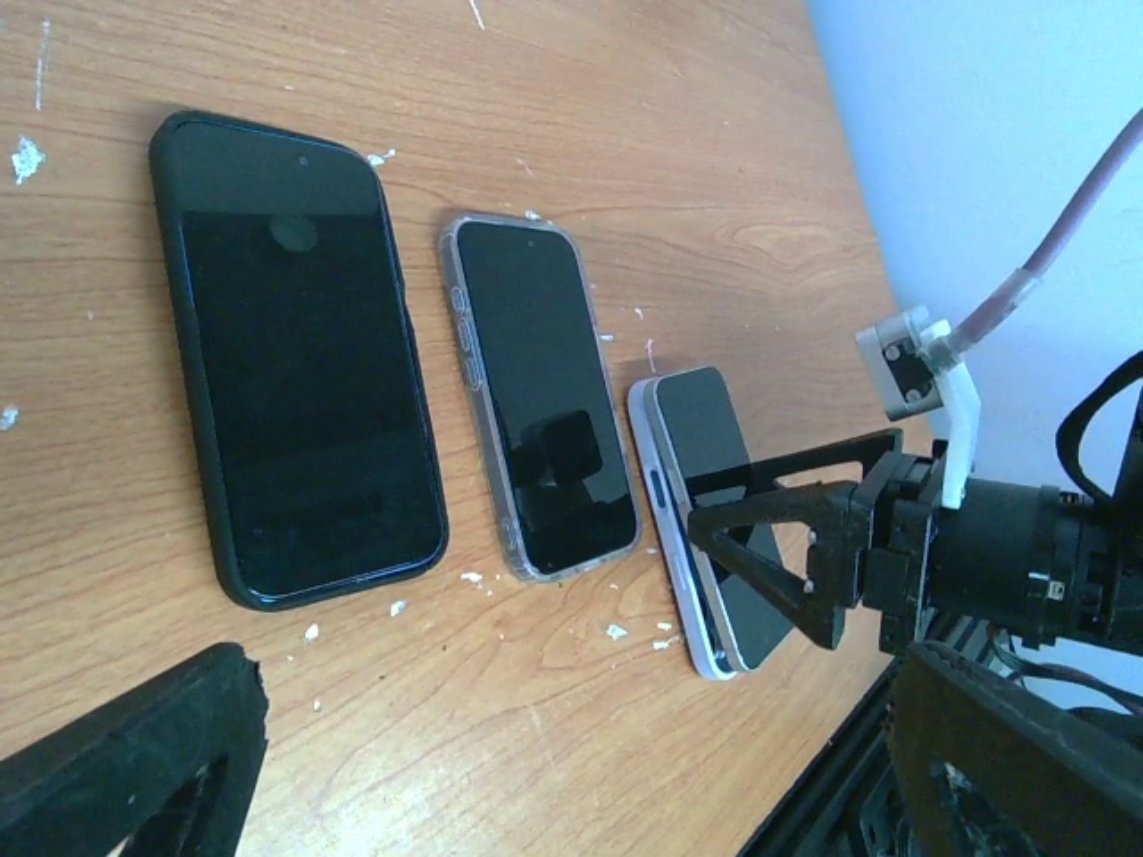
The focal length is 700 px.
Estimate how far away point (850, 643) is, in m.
0.463
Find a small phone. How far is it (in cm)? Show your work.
Location: (708, 656)
Edge pixels: (632, 387), (717, 679)
Size in the image = √((717 - 632)² + (679 - 387)²) = 304 px
Actual size ≈ 14.6 cm
Distance from the camera = focal length · actual size / size in the image = 700 · 14.6 / 304 = 33.6 cm
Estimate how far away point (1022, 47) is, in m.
0.618
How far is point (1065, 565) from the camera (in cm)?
24.6
